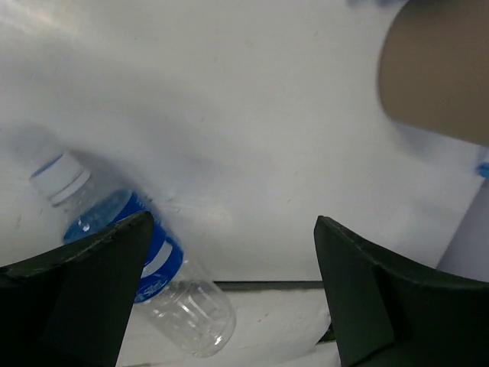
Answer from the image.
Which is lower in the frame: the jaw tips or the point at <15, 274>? the point at <15, 274>
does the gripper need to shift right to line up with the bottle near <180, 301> no
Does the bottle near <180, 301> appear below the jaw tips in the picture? yes
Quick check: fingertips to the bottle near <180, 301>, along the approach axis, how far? 25 mm
